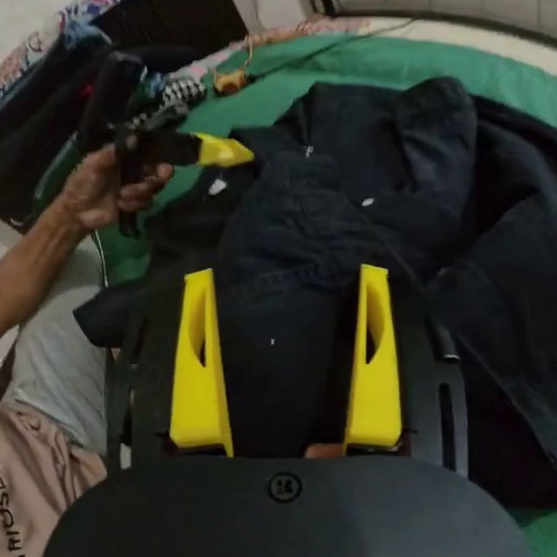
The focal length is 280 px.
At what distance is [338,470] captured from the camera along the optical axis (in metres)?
0.047

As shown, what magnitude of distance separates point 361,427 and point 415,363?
27 millimetres

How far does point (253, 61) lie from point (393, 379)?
839 millimetres

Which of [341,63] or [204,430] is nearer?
[204,430]

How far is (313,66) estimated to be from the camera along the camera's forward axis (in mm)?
473

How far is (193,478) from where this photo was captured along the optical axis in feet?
0.152

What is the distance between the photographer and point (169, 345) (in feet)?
0.273

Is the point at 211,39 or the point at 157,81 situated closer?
the point at 157,81

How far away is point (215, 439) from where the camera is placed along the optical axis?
0.197 feet

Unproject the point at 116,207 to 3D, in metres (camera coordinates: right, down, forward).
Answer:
(-0.180, -0.078, 0.273)

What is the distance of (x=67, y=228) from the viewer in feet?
0.872

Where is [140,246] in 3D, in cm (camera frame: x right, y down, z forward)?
(-18.0, -4.1, 33.7)

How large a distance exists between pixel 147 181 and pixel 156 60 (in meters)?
0.524

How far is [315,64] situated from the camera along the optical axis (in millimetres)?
474

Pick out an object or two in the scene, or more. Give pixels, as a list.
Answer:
- black jacket (529, 260)

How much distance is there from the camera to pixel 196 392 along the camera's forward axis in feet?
0.230

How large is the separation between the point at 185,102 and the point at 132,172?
0.469 meters

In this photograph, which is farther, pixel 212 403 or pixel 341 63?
pixel 341 63
